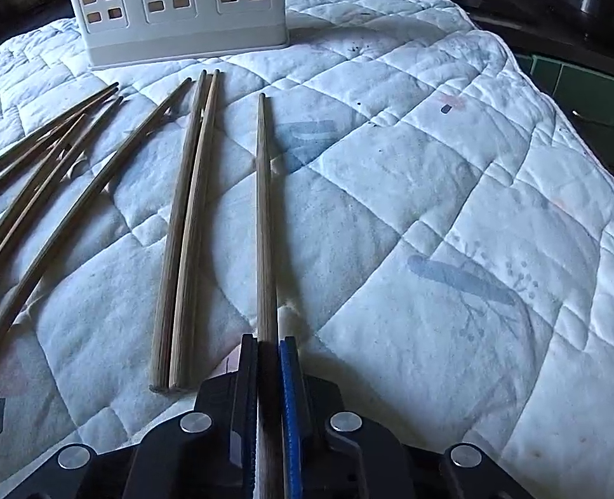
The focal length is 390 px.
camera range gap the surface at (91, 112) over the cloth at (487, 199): 5.5 cm
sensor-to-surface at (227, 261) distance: 15.9 cm
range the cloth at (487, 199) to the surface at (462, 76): 15.4 cm
